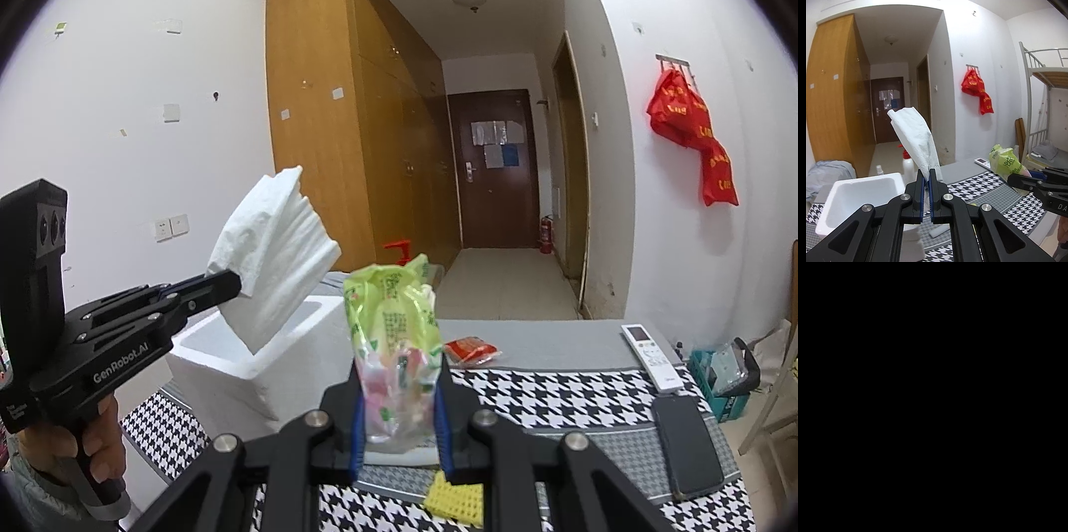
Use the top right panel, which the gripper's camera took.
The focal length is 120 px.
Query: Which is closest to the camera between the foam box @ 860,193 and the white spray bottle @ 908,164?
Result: Looks like the foam box.
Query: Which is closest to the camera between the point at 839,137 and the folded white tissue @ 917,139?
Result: Looks like the folded white tissue @ 917,139.
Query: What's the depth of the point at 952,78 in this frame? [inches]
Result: 56.1 in or so.
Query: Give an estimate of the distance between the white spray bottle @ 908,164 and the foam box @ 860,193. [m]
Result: Close to 0.189 m.
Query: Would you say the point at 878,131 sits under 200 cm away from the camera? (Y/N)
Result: N
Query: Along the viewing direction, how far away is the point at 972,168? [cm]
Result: That's 60.8 cm.
